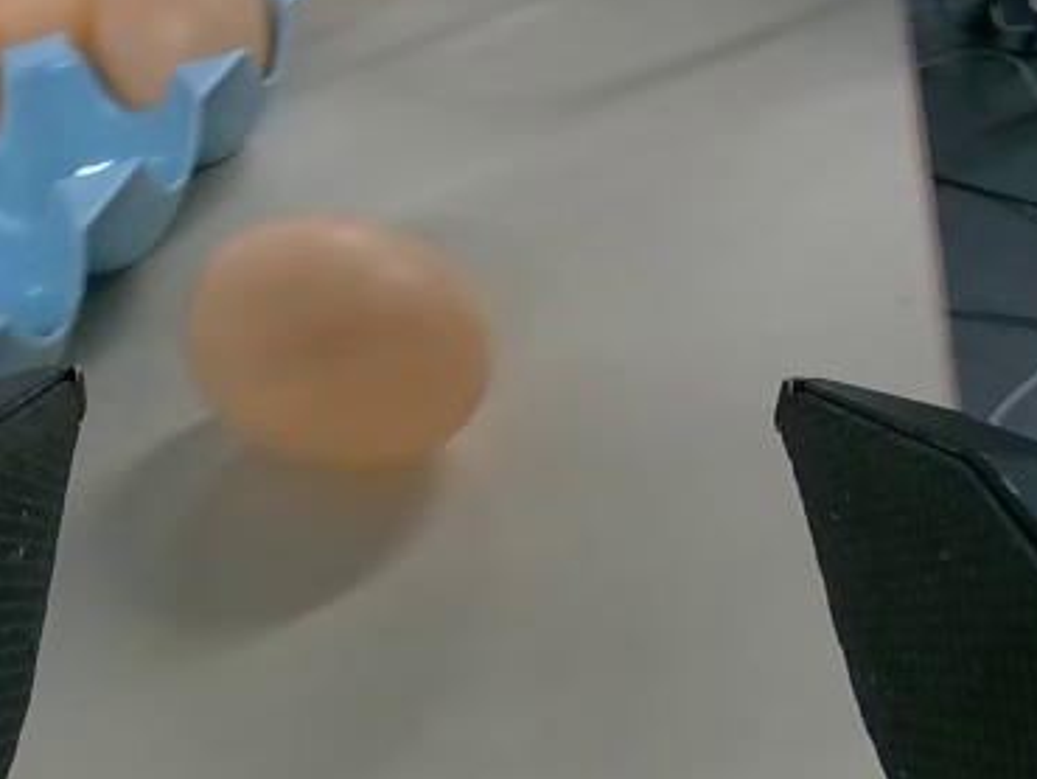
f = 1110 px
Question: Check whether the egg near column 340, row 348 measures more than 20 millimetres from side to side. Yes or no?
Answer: yes

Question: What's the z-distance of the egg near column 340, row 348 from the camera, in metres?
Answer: 0.167 metres

